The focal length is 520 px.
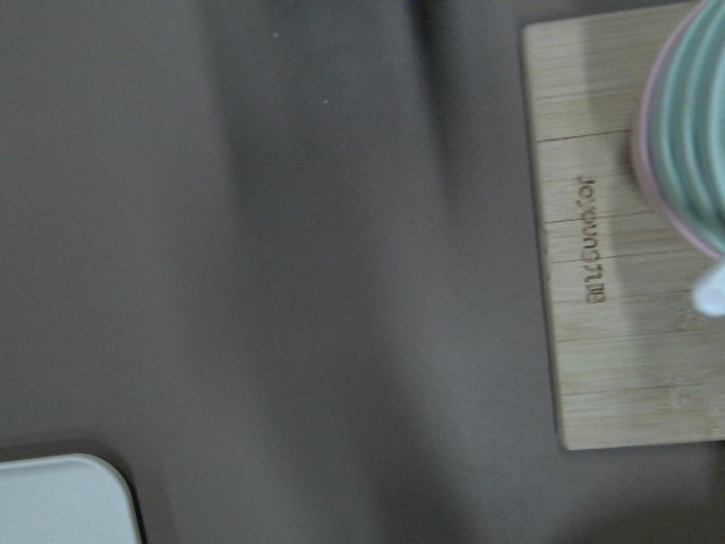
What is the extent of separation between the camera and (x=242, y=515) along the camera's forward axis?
1.108 ft

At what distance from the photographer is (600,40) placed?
28.2cm

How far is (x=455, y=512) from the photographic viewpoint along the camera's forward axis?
1.053ft

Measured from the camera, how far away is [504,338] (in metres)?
0.309

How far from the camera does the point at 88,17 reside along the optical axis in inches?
12.71

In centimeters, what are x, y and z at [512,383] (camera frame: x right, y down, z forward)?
(8.8, 6.7, 31.1)

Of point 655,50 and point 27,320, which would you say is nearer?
point 655,50

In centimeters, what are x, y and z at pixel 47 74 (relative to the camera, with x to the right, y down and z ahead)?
(-20.0, -12.3, 32.9)

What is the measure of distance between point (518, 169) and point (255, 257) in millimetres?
165

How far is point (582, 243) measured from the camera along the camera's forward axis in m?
0.290

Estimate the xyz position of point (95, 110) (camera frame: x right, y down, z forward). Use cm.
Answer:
(-16.8, -10.0, 32.7)

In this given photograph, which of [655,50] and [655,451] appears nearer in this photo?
[655,50]

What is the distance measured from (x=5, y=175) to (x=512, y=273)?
1.070 ft

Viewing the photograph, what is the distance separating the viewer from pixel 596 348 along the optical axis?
295 mm

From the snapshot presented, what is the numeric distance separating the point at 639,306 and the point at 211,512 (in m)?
0.291

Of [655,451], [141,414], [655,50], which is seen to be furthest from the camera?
[141,414]

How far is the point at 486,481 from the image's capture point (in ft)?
1.041

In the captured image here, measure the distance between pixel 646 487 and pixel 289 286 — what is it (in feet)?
0.797

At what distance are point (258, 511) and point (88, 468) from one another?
0.116 metres

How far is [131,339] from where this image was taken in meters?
0.337

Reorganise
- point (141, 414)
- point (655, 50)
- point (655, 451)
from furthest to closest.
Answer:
1. point (141, 414)
2. point (655, 451)
3. point (655, 50)

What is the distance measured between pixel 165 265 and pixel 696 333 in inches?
12.33

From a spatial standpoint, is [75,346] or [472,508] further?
[75,346]
